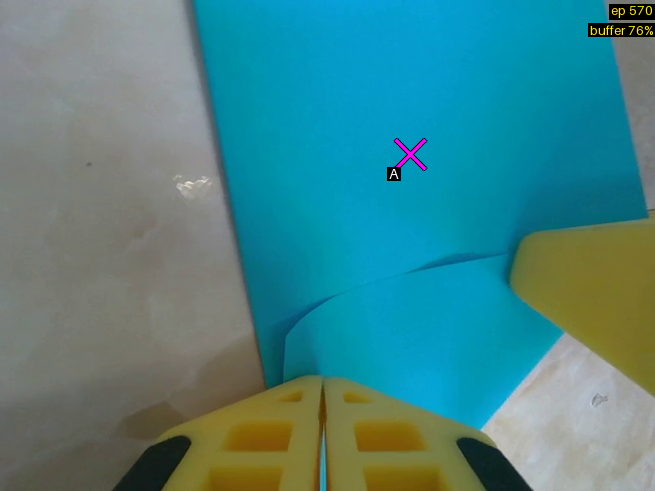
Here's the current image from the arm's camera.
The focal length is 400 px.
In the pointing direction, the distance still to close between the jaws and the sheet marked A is three centimetres.
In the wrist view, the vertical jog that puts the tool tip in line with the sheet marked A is five centimetres up.
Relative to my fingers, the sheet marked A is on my right.
